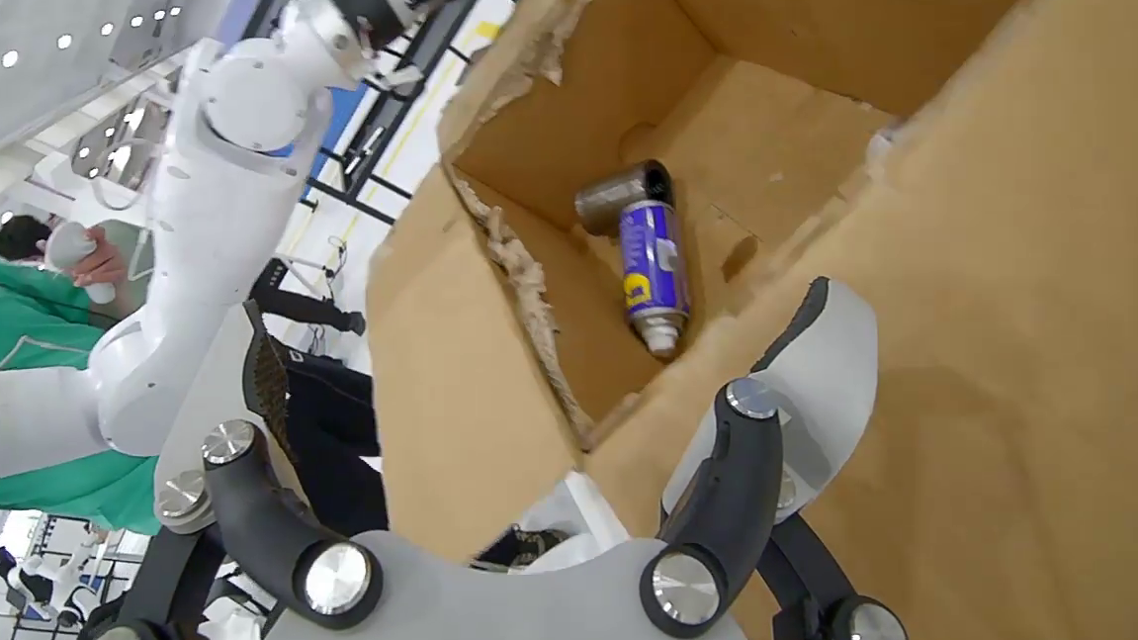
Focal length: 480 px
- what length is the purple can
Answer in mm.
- 118 millimeters
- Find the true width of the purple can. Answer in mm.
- 47 millimeters
